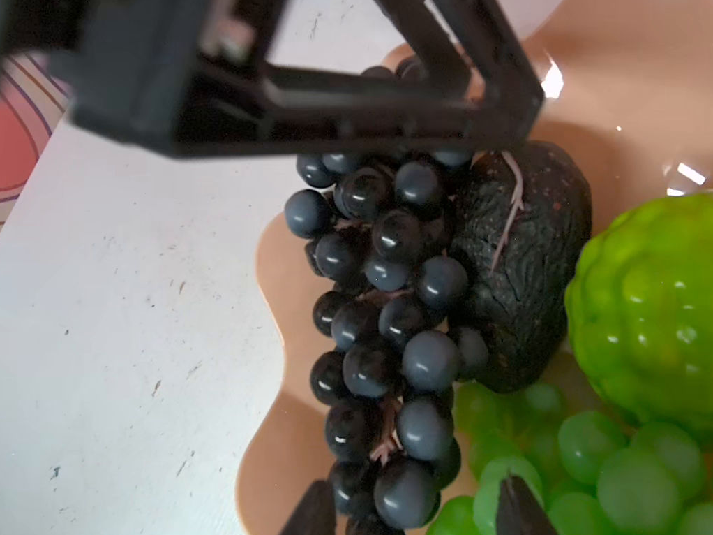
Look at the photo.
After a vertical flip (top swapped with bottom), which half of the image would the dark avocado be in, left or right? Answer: right
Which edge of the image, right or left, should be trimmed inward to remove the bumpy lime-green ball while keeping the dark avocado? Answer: right
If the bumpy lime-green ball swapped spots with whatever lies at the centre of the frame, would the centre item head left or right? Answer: right
